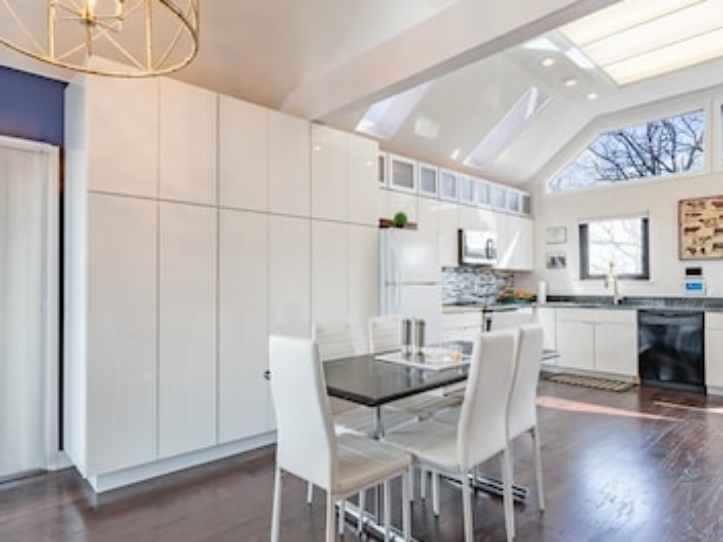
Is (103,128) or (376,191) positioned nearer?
(103,128)

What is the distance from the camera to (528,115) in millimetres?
5915

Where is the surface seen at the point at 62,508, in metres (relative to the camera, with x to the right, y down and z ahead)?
(-1.68, 1.32, 2.61)

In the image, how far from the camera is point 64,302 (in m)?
3.16

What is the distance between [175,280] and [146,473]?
4.07ft

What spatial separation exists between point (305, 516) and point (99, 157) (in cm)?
235

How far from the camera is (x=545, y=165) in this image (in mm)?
6945

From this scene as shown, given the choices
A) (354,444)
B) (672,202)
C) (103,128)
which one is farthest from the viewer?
(672,202)

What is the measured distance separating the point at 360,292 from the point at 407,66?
6.33ft

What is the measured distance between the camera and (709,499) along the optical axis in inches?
106

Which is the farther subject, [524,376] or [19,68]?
[19,68]

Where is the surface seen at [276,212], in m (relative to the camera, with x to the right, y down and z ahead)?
(-0.67, -0.45, 3.65)

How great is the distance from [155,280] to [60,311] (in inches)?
30.3

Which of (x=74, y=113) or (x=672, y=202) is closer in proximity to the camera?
(x=74, y=113)

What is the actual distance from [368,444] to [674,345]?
15.0 ft

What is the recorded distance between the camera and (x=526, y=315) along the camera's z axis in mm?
6138

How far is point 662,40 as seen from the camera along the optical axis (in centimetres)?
444

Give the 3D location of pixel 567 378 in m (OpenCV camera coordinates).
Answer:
(2.45, 1.29, 5.78)

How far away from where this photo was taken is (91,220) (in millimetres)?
2758

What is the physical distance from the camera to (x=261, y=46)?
3.44 m

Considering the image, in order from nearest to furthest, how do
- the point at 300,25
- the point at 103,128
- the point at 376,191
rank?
the point at 103,128, the point at 300,25, the point at 376,191

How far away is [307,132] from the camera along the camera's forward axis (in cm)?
389

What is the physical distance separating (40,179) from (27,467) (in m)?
1.89
